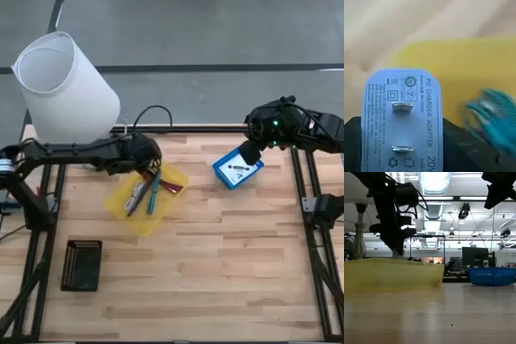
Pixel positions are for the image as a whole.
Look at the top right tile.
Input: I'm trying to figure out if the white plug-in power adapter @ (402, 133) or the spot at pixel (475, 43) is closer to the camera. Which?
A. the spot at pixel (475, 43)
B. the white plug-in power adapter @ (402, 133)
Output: B
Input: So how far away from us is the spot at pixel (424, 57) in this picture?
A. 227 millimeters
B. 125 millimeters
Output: A
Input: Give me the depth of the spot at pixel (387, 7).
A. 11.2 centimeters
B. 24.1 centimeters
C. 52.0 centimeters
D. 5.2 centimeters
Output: B
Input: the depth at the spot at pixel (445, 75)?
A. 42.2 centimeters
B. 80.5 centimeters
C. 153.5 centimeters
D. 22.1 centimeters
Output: D
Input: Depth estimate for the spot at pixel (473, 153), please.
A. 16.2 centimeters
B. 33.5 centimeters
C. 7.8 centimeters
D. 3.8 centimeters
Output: C
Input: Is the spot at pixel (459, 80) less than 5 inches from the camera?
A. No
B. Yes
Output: A
